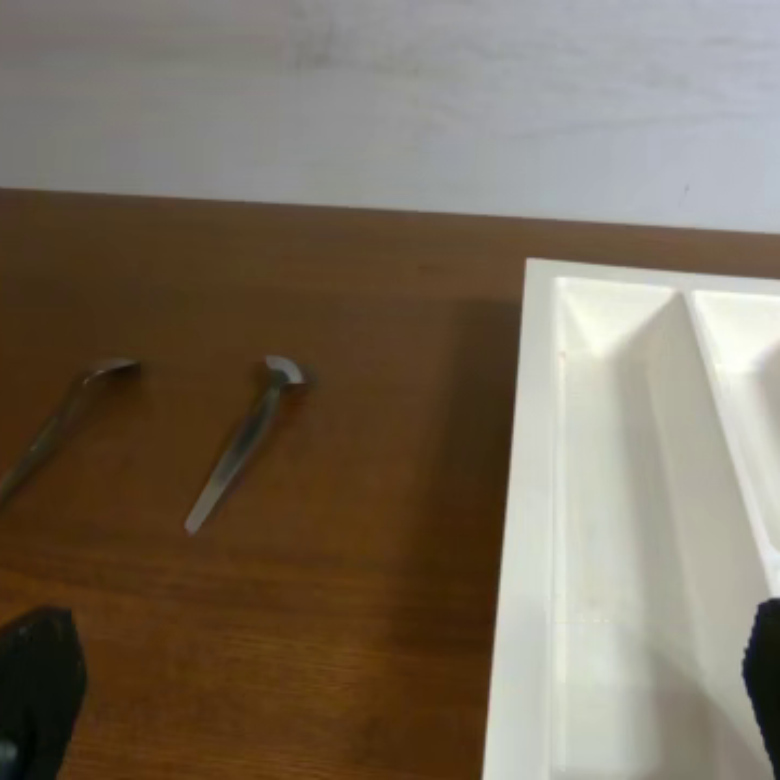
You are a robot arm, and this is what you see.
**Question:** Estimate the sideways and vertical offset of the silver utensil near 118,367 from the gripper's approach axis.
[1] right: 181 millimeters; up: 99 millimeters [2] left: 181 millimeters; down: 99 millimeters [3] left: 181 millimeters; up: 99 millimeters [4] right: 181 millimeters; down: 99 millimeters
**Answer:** [2] left: 181 millimeters; down: 99 millimeters

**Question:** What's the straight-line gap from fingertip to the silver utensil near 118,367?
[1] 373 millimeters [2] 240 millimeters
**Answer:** [1] 373 millimeters

